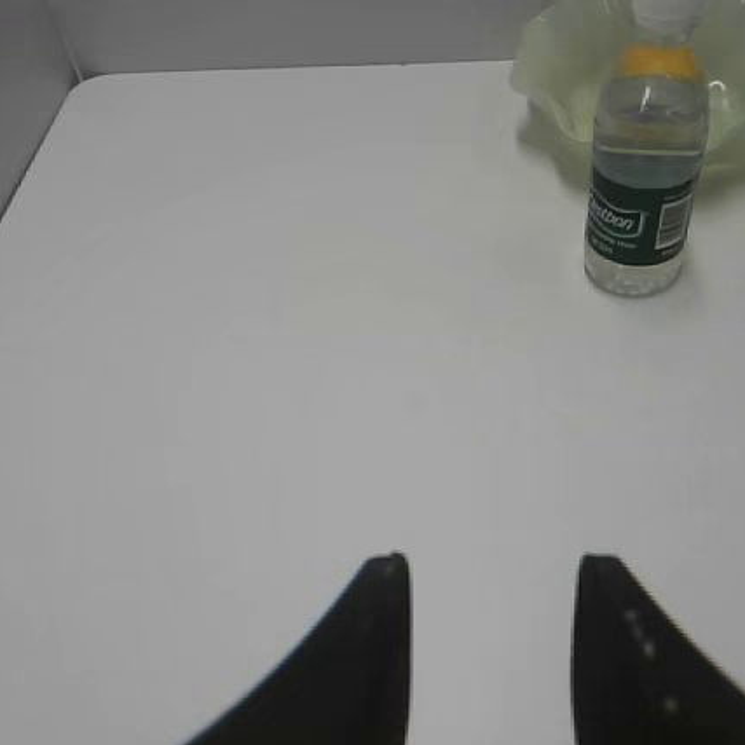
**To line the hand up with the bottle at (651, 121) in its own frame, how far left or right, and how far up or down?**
right by 8.4 cm, then up by 4.3 cm

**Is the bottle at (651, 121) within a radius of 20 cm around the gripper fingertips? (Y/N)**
N

